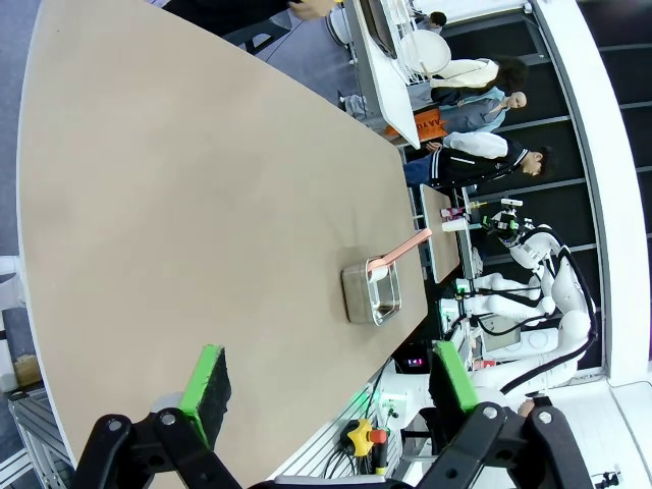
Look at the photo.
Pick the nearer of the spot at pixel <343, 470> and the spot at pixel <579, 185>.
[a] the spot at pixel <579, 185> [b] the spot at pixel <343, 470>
b
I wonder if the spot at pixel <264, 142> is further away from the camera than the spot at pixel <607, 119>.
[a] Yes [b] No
b
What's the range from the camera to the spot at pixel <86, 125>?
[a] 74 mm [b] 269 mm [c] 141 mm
b
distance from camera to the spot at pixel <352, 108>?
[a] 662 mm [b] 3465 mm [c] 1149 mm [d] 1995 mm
b
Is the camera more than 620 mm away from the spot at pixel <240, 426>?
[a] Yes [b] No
b
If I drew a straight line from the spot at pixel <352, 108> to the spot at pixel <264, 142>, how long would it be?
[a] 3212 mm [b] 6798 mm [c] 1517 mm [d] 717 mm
a
